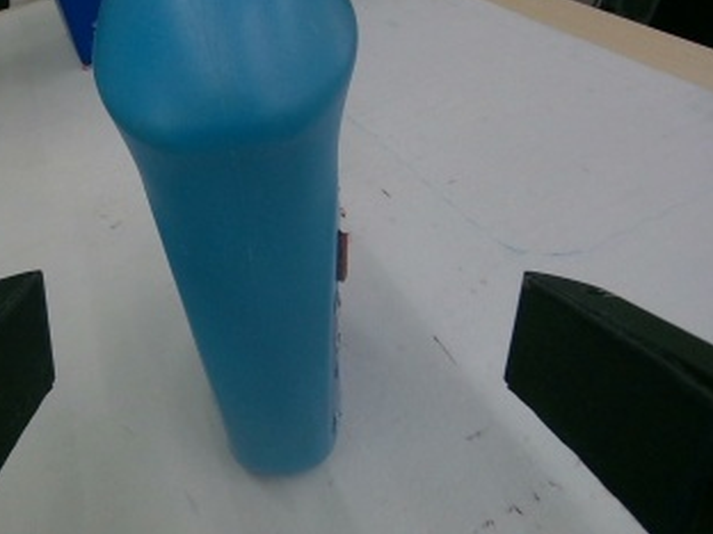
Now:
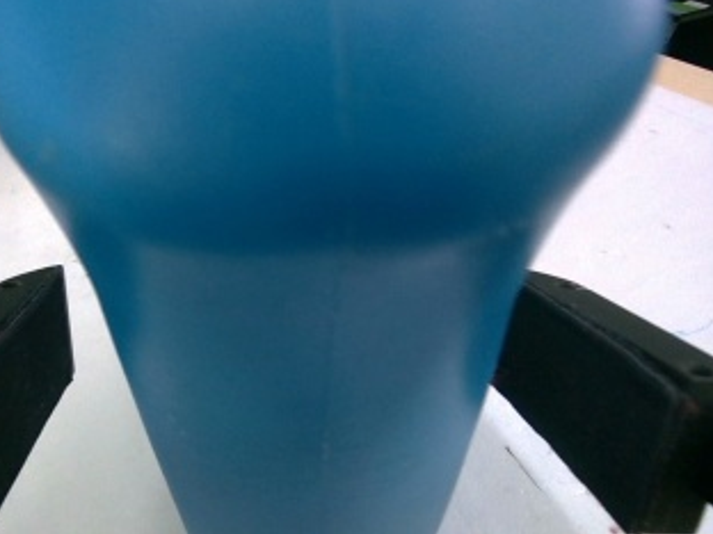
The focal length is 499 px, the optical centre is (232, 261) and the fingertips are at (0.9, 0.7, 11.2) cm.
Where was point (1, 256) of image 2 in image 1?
[39, 215]
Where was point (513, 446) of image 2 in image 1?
[439, 335]
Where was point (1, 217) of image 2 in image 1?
[36, 185]
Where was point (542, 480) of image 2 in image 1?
[457, 357]
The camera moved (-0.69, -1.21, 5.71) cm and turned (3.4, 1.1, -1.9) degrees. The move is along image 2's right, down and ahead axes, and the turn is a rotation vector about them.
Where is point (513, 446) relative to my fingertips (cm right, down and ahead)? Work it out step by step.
In image 1: (439, 335)
Lens distortion: small
Corrected for the turn = (439, 335) rotated by (-3.4, -1.1, 1.9) degrees = (427, 372)
Parallax in x = 427 - 513 = -86 px
Pixels from centre = 427 - 232 = 195 px
Depth = (focal length × move right - pixels from centre × move ahead) / parallax = (499 × (-0.69) - 195 × 5.71) / (-86) = (-344.31 - 1113.45) / (-86) = -1457.76 / (-86) = 17.0 cm
Right of the camera = (x - centre x) × depth / focal length = (513 - 232) × 17.0 / 499 = 9.6 cm
Down from the camera = (y - centre y) × depth / focal length = (446 - 261) × 17.0 / 499 = 6.3 cm
From the fingertips = (right, down, depth) - fingertips = (9.6, 6.3, 17.0) - (0.9, 0.7, 11.2) = (8.7, 5.6, 5.8) cm
Would the fingertips close on that exact spot? no
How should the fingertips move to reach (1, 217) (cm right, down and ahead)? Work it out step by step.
In image 1: (36, 185)
Lens distortion: small
Corrected for the turn = (36, 185) rotated by (-3.4, -1.1, 1.9) degrees = (29, 208)
Parallax in x = 29 - 1 = 28 px
Pixels from centre = 29 - 232 = -203 px
Depth = (focal length × move right - pixels from centre × move ahead) / parallax = (499 × (-0.69) - (-203) × 5.71) / 28 = (-344.31 - (-1159.13)) / 28 = 814.82 / 28 = 29.1 cm
Right of the camera = (x - centre x) × depth / focal length = (1 - 232) × 29.1 / 499 = -13.5 cm
Down from the camera = (y - centre y) × depth / focal length = (217 - 261) × 29.1 / 499 = -2.6 cm
From the fingertips = (right, down, depth) - fingertips = (-13.5, -2.6, 29.1) - (0.9, 0.7, 11.2) = (-14.4, -3.3, 17.9) cm
Would the fingertips close on that exact spot? no
